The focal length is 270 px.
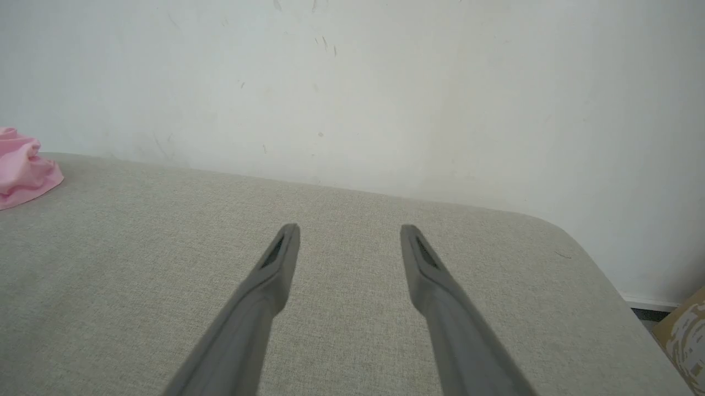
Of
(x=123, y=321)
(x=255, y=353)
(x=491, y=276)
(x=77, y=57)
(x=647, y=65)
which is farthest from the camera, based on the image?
(x=77, y=57)

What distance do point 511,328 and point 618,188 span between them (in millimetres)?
469

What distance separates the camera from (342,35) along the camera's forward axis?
439mm

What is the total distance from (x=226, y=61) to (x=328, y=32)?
0.657 feet

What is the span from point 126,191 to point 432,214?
0.451m

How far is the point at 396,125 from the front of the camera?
50.8 cm

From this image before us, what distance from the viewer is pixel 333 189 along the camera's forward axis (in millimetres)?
452

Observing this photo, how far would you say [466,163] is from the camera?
0.528 metres

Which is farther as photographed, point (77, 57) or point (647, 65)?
point (77, 57)

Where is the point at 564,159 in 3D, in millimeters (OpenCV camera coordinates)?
(396, -67, 495)

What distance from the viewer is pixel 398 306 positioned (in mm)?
259

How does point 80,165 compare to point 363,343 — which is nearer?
point 363,343

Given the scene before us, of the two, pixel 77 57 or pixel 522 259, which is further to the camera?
pixel 77 57

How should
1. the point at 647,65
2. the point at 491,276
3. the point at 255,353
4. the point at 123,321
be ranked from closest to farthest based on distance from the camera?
the point at 255,353 < the point at 123,321 < the point at 491,276 < the point at 647,65

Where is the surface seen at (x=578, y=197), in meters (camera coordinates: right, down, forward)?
(0.454, 0.004, 0.531)

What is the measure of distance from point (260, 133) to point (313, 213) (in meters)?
0.280

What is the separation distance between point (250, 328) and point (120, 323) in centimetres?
23.7

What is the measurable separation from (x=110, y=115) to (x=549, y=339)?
0.875 meters

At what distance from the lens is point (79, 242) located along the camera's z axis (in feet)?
0.941

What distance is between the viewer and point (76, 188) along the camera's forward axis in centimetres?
38.4

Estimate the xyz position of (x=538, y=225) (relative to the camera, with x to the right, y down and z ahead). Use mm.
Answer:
(302, 48, 432)

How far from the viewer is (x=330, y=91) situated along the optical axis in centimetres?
49.3

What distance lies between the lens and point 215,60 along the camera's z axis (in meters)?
0.495
